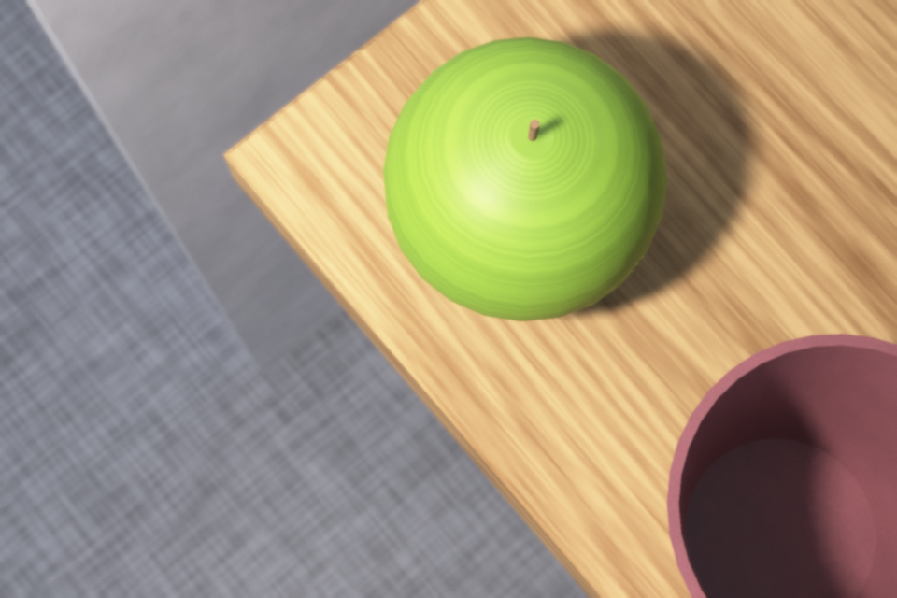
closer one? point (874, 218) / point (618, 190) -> point (618, 190)
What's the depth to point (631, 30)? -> 488mm
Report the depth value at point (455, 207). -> 403mm
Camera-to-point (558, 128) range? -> 401mm
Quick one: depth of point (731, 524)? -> 447mm
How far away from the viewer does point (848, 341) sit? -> 384mm
